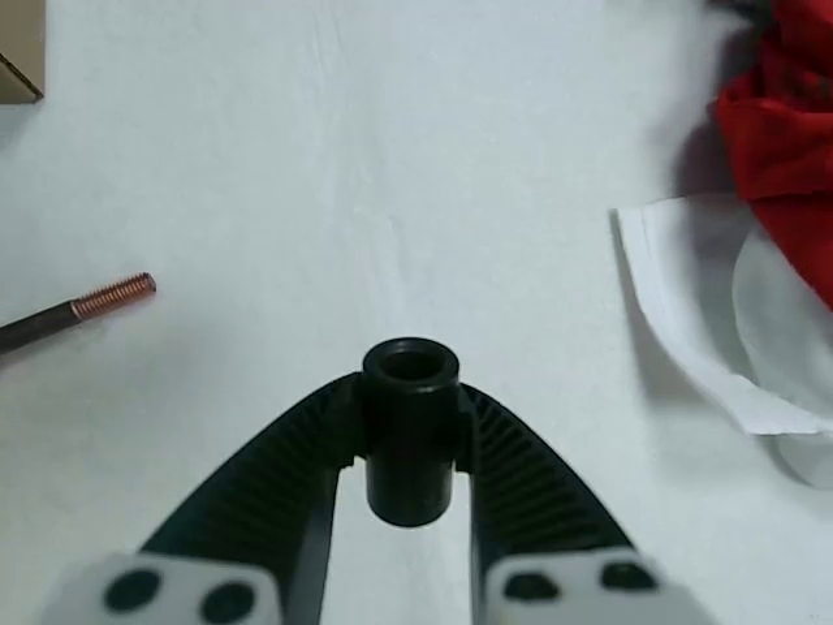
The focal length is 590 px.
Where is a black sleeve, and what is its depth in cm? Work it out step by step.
Location: (410, 456)
Opposite edges: (416, 337), (421, 524)
Size in the image = √((421 - 416)² + (524 - 337)²) = 187 px
True size ≈ 4.3 cm
Distance = focal length × true size / size in the image = 590 × 4.3 / 187 = 13.6 cm
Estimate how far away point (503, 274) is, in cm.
25.1
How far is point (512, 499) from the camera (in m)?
0.10
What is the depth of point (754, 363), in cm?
24.5
